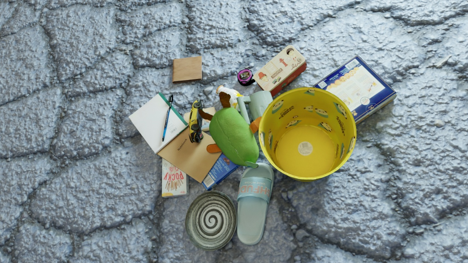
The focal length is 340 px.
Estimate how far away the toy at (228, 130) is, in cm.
102.1
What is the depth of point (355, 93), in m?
1.034
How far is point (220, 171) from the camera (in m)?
1.071
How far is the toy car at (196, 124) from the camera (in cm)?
110.2
